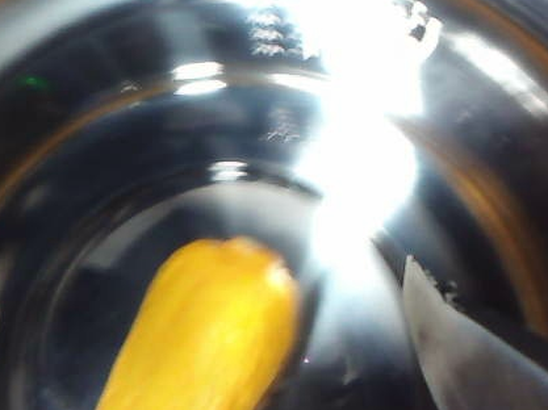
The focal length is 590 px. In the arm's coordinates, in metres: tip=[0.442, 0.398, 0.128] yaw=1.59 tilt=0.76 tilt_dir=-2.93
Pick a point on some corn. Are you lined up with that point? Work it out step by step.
Corn: at (195, 365)
Going straight down, the gripper lands at: (218, 302)
Gap right in the image ≈ -0.006 m
Gap up in the image ≈ -0.016 m
Image right, in the arm's axes = (cos(yaw), sin(yaw)) = (cos(1.59), sin(1.59)) = (-0.019, 1.000)
Image up, in the arm's axes = (-sin(yaw), cos(yaw)) = (-1.000, -0.019)
Move = gap right × image right + gap up × image up = -0.006 × (-0.019, 1.000) + (-0.016) × (-1.000, -0.019) = (0.016, -0.006) m
Target = tip + move = (0.442, 0.398) + (0.016, -0.006) = (0.458, 0.392) m
Length of the move = √(0.016² + (-0.006)²) = 0.017 m
Lined up (within 0.02 m)? 0.017 < 0.02, so yes
